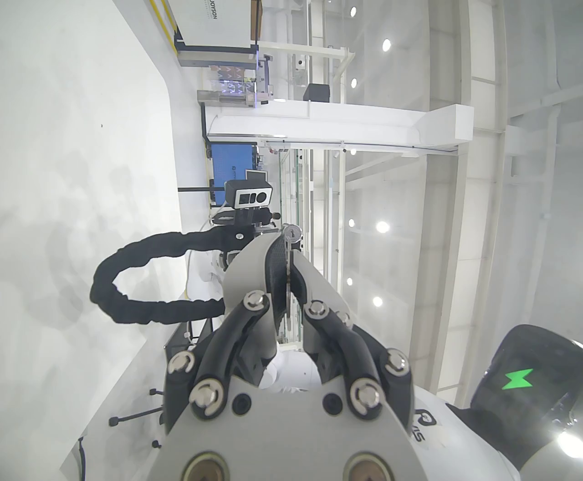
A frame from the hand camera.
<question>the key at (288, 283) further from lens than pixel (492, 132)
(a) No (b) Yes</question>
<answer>a</answer>
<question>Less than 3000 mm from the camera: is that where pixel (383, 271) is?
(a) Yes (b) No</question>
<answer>b</answer>
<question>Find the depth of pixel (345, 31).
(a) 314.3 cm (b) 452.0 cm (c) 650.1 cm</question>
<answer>b</answer>
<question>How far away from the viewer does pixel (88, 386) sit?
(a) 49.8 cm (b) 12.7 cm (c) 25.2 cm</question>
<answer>c</answer>
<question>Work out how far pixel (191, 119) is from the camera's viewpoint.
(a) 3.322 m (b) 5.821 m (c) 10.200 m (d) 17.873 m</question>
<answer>a</answer>
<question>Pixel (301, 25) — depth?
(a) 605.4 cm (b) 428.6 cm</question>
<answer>b</answer>
